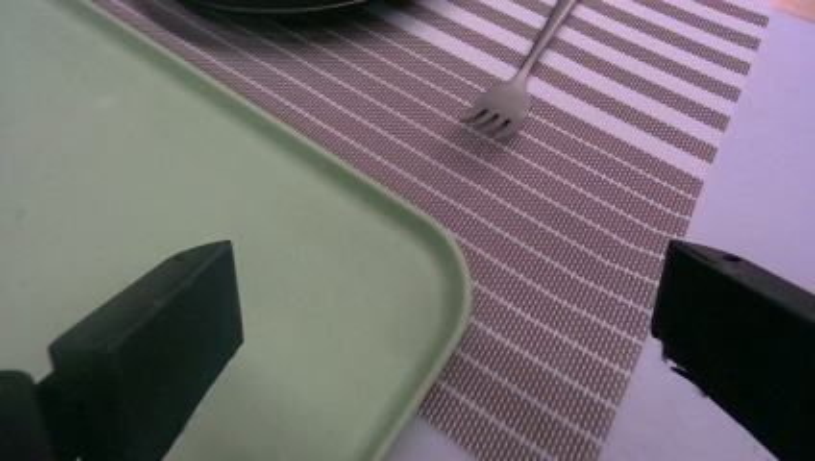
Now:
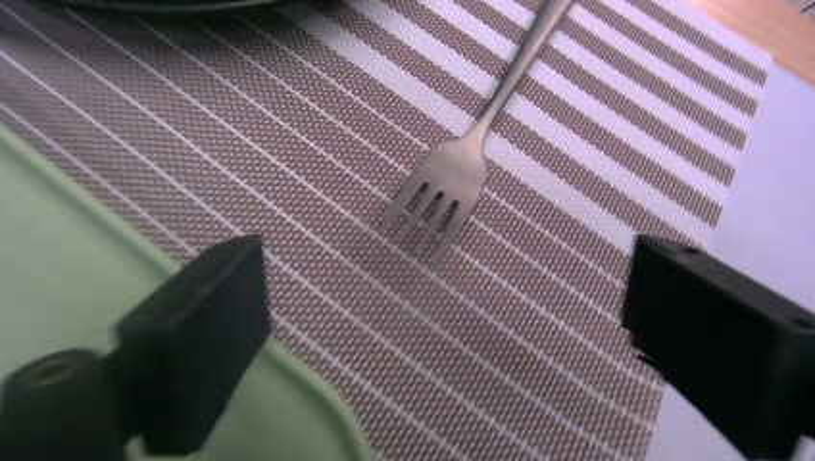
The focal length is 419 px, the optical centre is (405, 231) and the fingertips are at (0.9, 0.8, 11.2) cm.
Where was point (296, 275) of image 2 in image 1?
[393, 166]
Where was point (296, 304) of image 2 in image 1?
[395, 182]
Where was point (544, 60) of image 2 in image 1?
[570, 25]
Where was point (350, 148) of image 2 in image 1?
[429, 93]
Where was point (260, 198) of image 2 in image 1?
[366, 123]
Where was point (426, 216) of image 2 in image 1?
[486, 131]
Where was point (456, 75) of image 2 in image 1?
[501, 42]
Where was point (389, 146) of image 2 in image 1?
[456, 91]
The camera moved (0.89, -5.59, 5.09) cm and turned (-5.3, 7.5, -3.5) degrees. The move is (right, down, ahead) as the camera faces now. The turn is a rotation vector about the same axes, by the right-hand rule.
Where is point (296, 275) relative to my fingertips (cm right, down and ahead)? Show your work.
Match in image 1: (393, 166)
Lens distortion: small
Corrected for the turn = (393, 166) rotated by (5.3, -7.5, 3.5) degrees = (342, 122)
Parallax in y = 122 - 275 = -153 px
Pixels from centre = 122 - 231 = -109 px
Depth = (focal length × move down - pixels from centre × move ahead) / parallax = (419 × (-5.59) - (-109) × 5.09) / (-153) = (-2342.21 - (-554.81)) / (-153) = -1787.4 / (-153) = 11.7 cm
Right of the camera = (x - centre x) × depth / focal length = (296 - 405) × 11.7 / 419 = -3.0 cm
Down from the camera = (y - centre y) × depth / focal length = (275 - 231) × 11.7 / 419 = 1.2 cm
Offset = (right, down, depth) - fingertips = (-3.0, 1.2, 11.7) - (0.9, 0.8, 11.2) = (-3.9, 0.4, 0.5) cm
Would closing now pinch that exact spot? maybe
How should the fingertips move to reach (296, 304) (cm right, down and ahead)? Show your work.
Match in image 1: (395, 182)
Lens distortion: small
Corrected for the turn = (395, 182) rotated by (5.3, -7.5, 3.5) degrees = (343, 139)
Parallax in y = 139 - 304 = -165 px
Pixels from centre = 139 - 231 = -92 px
Depth = (focal length × move down - pixels from centre × move ahead) / parallax = (419 × (-5.59) - (-92) × 5.09) / (-165) = (-2342.21 - (-468.28)) / (-165) = -1873.93 / (-165) = 11.4 cm
Right of the camera = (x - centre x) × depth / focal length = (296 - 405) × 11.4 / 419 = -3.0 cm
Down from the camera = (y - centre y) × depth / focal length = (304 - 231) × 11.4 / 419 = 2.0 cm
Offset = (right, down, depth) - fingertips = (-3.0, 2.0, 11.4) - (0.9, 0.8, 11.2) = (-3.9, 1.2, 0.2) cm
Would closing now pinch that exact spot? maybe
